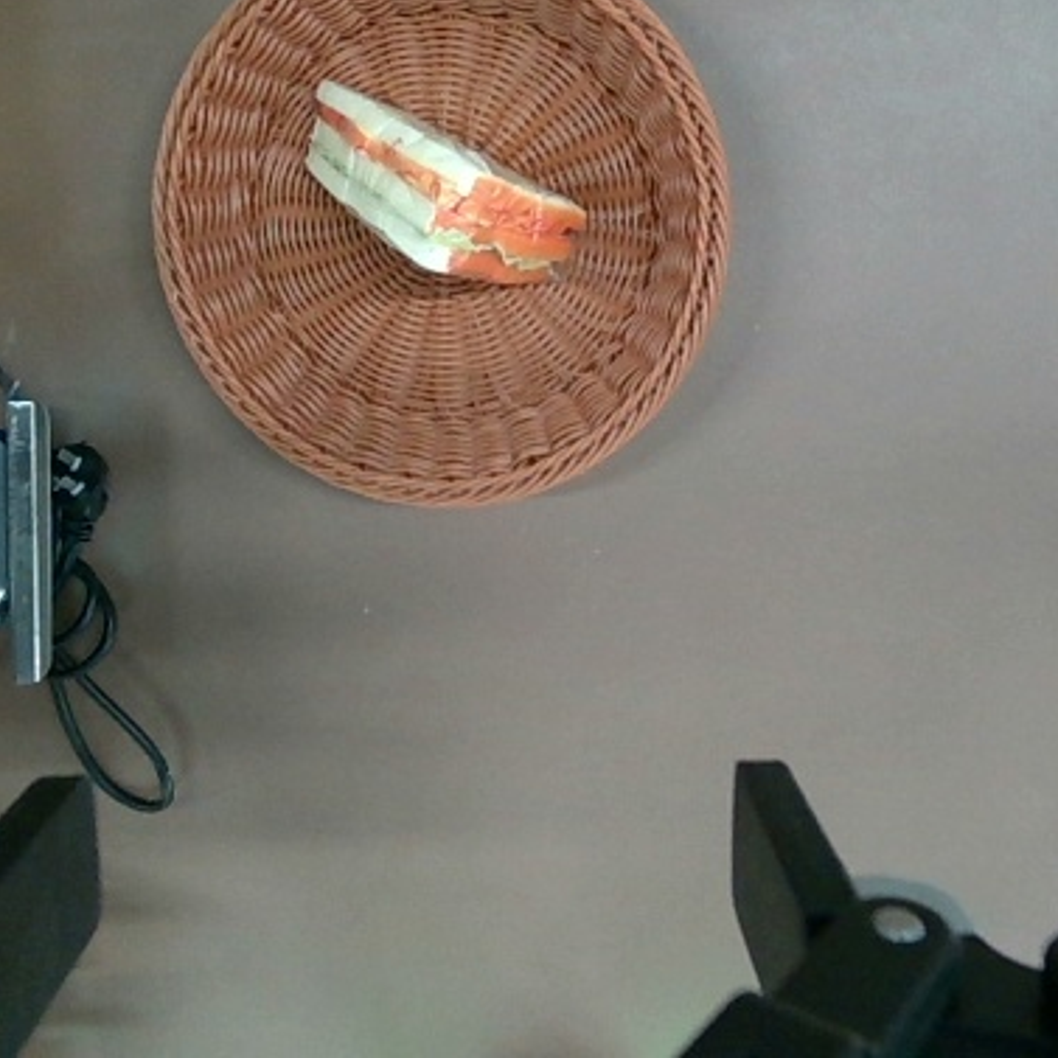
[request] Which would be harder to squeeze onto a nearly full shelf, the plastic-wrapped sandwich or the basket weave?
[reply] the basket weave
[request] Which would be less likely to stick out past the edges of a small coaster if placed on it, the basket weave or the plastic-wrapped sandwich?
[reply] the plastic-wrapped sandwich
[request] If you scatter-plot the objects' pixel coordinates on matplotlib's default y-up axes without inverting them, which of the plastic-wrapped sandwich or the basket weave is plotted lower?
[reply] the plastic-wrapped sandwich
